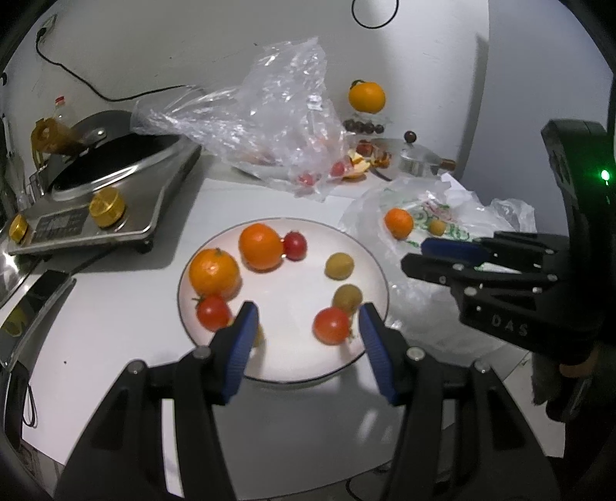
[INFO] cherry tomato position in the image: (295, 246)
[INFO] farther target (the spot at (149, 316), the spot at (256, 394)): the spot at (149, 316)
[INFO] the small yellow fruit near (347, 298) distance from viewpoint: 0.185 m
[INFO] the spot at (187, 204) z distance from camera: 0.337 m
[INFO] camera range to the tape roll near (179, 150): not in the image
